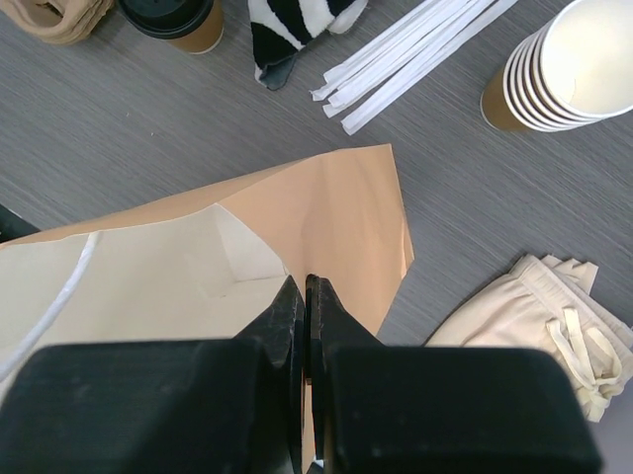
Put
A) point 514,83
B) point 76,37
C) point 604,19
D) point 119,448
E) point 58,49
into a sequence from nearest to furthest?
point 119,448, point 604,19, point 514,83, point 76,37, point 58,49

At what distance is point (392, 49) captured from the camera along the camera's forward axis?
0.420 m

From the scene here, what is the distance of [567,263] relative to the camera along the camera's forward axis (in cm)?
44.3

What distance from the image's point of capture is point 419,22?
0.417 meters

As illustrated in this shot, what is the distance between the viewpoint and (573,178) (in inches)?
17.32

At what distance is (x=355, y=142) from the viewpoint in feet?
1.436

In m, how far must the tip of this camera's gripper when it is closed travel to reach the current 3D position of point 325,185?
0.061

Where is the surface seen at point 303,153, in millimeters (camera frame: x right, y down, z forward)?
(-17, -95, 441)

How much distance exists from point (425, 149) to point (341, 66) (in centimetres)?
13.1

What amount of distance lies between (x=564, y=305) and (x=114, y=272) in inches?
17.71

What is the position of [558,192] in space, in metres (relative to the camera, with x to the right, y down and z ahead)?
(0.277, -0.051, 0.442)

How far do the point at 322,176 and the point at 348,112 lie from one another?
10.49 inches

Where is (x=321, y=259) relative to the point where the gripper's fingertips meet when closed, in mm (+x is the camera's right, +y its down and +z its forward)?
(4, -8, 16)

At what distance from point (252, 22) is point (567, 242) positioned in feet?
1.417

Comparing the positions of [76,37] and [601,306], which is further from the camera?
[601,306]

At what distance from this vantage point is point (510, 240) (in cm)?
45.0

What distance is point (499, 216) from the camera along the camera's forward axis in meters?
0.446

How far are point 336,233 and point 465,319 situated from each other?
32.3 cm

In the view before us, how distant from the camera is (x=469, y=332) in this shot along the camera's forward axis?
0.450m

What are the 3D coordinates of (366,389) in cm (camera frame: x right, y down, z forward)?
(0.4, 1.3, 3.3)

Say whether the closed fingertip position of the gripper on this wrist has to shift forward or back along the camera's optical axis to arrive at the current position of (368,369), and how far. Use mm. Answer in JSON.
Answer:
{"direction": "back", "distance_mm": 116}

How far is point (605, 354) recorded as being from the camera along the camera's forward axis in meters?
0.433

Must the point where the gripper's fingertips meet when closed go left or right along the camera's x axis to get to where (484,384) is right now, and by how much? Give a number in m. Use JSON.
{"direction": "right", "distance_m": 0.017}

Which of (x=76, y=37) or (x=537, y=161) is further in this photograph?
(x=537, y=161)

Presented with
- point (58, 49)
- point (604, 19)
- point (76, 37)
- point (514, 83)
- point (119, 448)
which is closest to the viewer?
point (119, 448)

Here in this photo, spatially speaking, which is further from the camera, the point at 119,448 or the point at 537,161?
the point at 537,161

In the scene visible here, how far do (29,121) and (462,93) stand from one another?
1.622 feet
